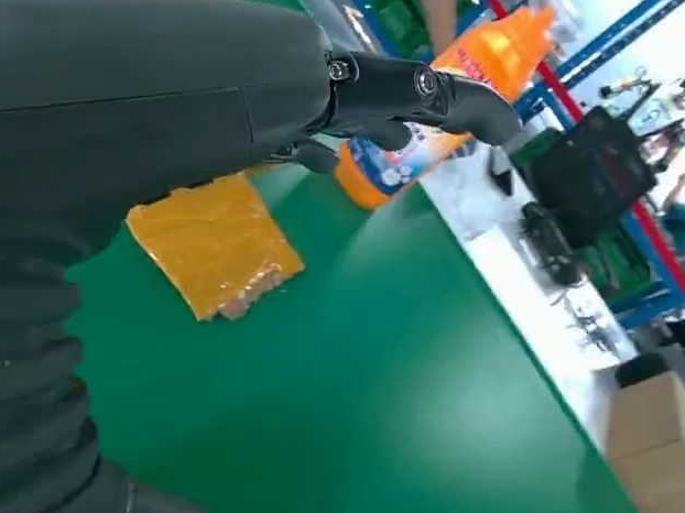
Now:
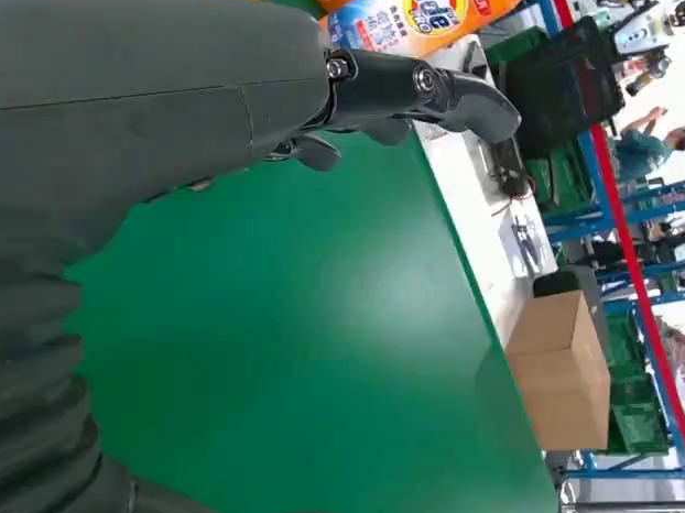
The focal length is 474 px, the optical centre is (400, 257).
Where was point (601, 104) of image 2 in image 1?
[634, 183]
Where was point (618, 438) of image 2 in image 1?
out of view
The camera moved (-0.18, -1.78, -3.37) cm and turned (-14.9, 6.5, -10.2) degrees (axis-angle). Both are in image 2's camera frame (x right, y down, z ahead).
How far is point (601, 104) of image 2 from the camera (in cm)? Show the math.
Match in image 1: (634, 183)
Lens distortion: small
With the camera's turn undone = (634, 183) rotated by (14.9, -6.5, 10.2) degrees = (603, 96)
Shift in y = 96 - 104 = -8 px, too small to triangulate
Depth by eye ≈ 181.4 cm
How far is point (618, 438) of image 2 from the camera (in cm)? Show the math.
Match in image 1: out of view, so can't triangulate
Depth by eye ≈ 256.5 cm
